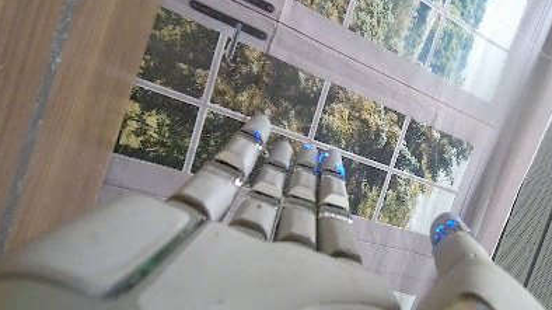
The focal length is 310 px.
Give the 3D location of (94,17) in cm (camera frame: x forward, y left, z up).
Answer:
(35.5, 16.6, 12.0)

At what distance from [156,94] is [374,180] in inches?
17.18

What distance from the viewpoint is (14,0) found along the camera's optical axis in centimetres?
24.5

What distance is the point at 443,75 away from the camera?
2.085ft

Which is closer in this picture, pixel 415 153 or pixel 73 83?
pixel 73 83

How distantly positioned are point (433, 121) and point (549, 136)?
3.444 ft

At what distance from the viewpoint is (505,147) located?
681 mm

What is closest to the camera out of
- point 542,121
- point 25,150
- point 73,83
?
point 25,150

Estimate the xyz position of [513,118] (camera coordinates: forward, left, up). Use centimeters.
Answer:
(67.0, -58.6, 8.6)

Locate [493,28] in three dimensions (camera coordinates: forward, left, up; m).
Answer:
(0.629, -0.491, 0.266)

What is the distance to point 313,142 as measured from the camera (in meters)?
0.627

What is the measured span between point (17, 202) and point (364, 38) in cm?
54.5

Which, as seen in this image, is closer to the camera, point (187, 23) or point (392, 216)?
point (187, 23)

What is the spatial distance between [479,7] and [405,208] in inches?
17.50

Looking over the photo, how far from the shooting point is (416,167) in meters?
0.667

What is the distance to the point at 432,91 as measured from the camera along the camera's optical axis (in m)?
0.640

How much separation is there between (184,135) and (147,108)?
0.065 metres

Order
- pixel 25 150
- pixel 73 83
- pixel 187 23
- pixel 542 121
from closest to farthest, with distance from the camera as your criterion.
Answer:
1. pixel 25 150
2. pixel 73 83
3. pixel 187 23
4. pixel 542 121

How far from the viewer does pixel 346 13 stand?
0.595 m

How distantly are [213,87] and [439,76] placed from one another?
464mm

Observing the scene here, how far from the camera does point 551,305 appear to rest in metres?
1.020

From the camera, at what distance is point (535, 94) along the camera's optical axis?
25.61 inches

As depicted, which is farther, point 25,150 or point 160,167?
point 160,167
